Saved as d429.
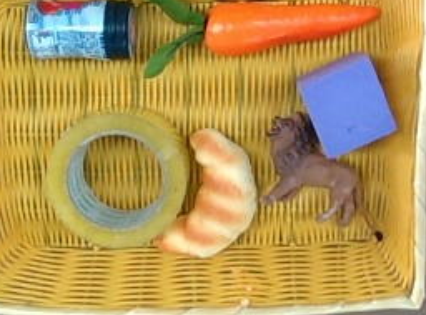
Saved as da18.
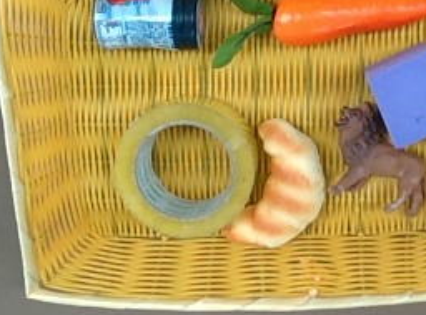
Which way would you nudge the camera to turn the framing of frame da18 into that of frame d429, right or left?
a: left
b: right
b: right
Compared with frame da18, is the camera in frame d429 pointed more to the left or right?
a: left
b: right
b: right
